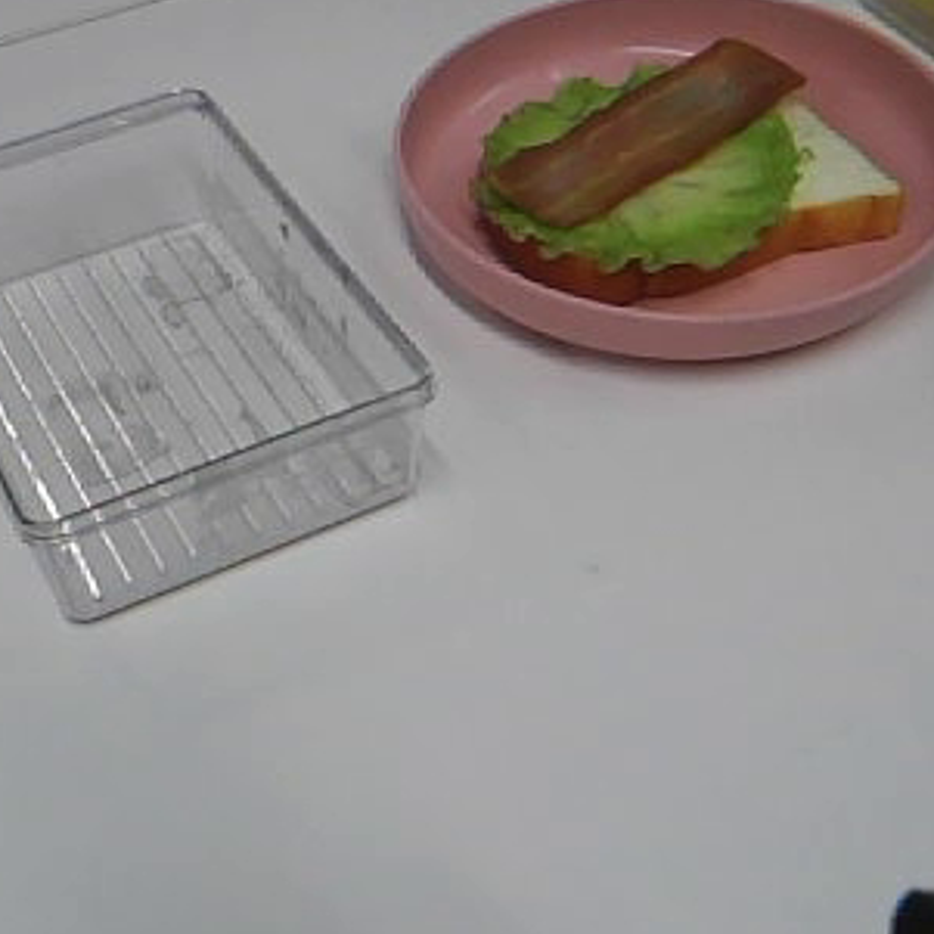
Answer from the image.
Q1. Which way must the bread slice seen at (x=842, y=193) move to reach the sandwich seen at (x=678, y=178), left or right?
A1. Left.

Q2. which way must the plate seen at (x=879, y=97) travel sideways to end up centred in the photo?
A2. Left.

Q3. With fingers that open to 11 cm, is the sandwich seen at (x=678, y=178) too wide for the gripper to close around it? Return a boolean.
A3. True

